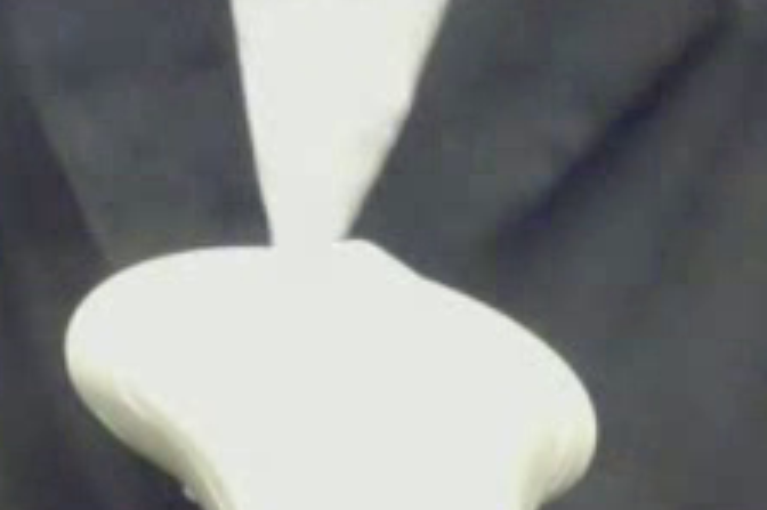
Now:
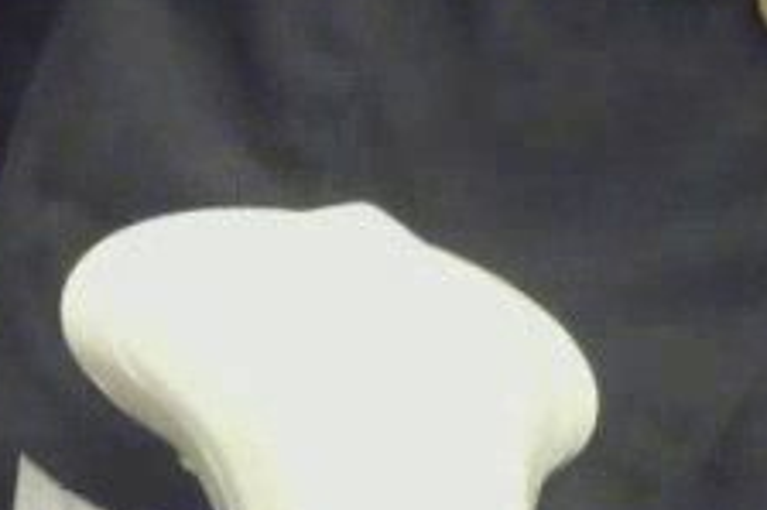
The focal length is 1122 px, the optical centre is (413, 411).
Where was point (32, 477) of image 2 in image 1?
out of view
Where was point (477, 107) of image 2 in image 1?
out of view
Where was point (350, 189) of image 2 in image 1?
out of view
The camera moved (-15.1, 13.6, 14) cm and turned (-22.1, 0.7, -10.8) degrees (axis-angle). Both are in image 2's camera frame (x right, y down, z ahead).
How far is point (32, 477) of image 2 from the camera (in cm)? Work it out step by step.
Match in image 1: out of view, so can't triangulate
Estimated depth ≈ 28.7 cm
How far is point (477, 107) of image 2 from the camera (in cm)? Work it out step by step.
Match in image 1: out of view, so can't triangulate
Estimated depth ≈ 23.0 cm
